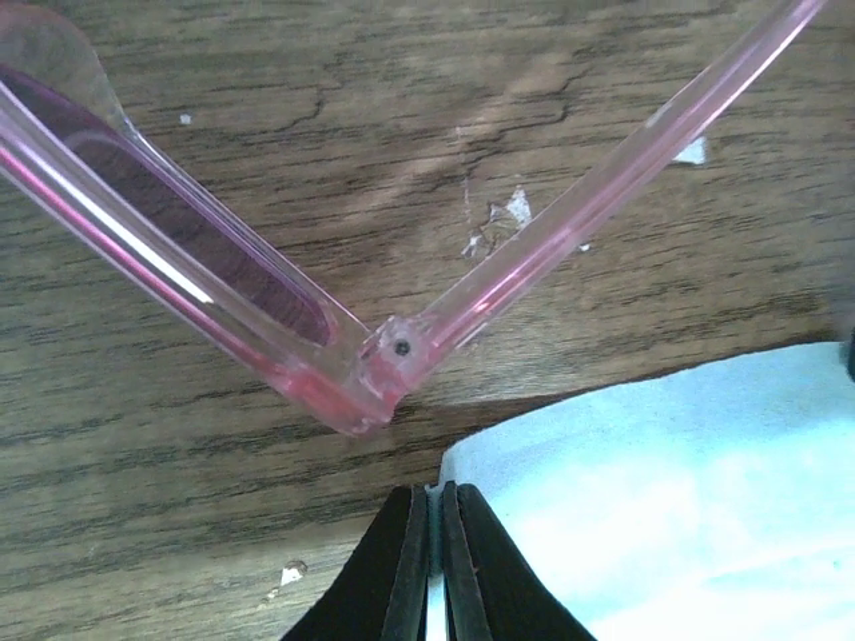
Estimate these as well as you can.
how far forward must the claw go to be level with the light-blue cloth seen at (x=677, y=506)
Give it in mm. Answer in a sentence.
Depth-wise, along the approach, the light-blue cloth lies in front of the fingers by 17 millimeters.

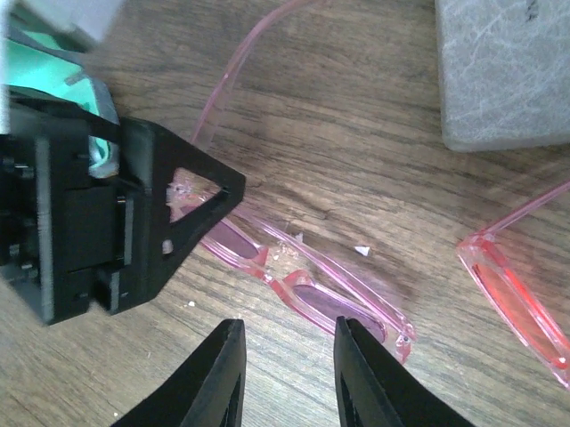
how far forward must the claw go to be level with the grey felt-textured case seen at (x=503, y=48)
Give it in mm. Answer in a sentence.
Depth-wise, along the approach, the grey felt-textured case seen at (x=503, y=48) lies in front of the fingers by 83 millimeters.

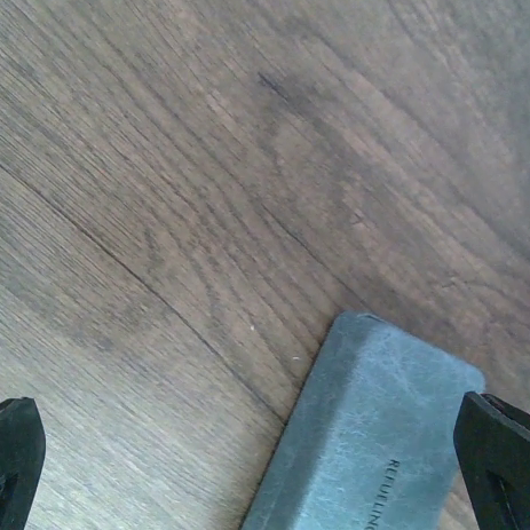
how far forward must the claw go to be level with the grey case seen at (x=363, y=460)
Give it in mm. Answer in a sentence.
Depth-wise, along the approach, the grey case lies in front of the fingers by 51 millimeters.

